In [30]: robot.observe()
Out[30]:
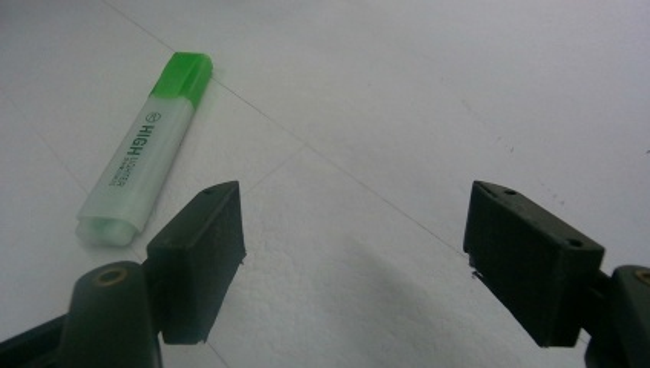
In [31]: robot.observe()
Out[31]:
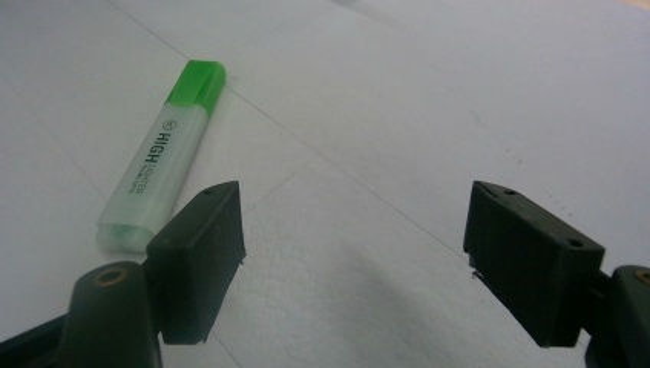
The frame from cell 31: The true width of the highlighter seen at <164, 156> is 1.0 in.
